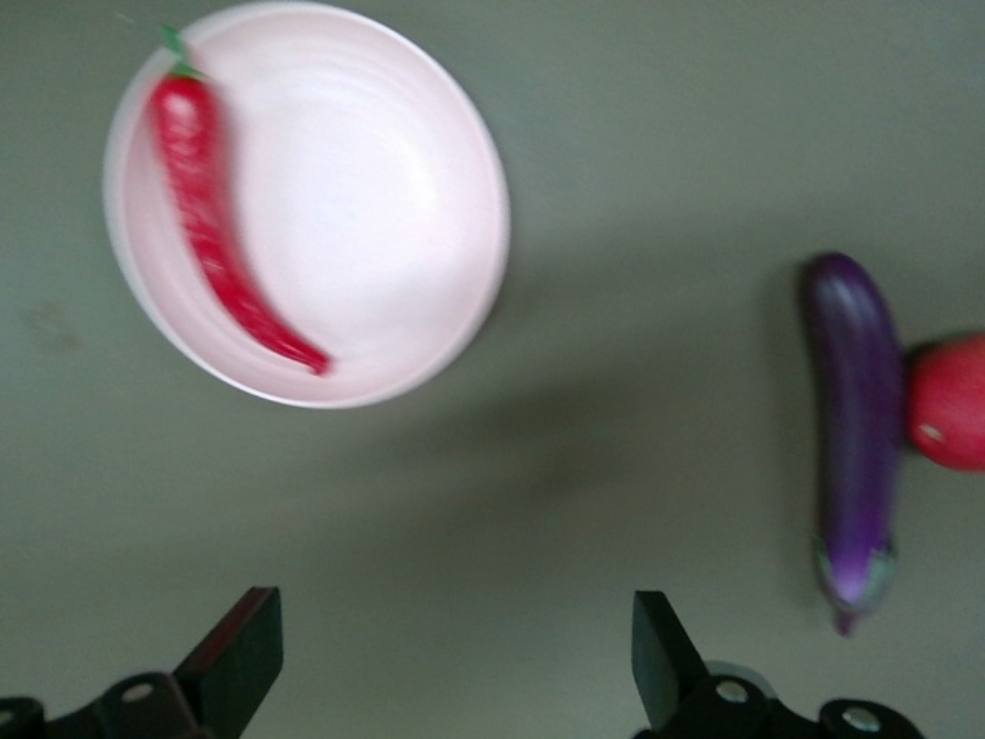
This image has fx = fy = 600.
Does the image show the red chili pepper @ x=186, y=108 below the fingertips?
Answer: no
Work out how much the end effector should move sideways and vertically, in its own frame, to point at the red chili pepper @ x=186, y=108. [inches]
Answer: 5.4 left and 7.0 up
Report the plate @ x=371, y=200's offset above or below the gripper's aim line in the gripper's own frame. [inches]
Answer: 5.6 up
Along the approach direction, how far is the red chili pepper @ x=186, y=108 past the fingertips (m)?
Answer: 0.133
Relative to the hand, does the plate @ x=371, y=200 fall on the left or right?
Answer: left
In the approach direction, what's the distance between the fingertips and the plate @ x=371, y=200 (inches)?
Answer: 6.6
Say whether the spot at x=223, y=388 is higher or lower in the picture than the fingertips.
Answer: higher
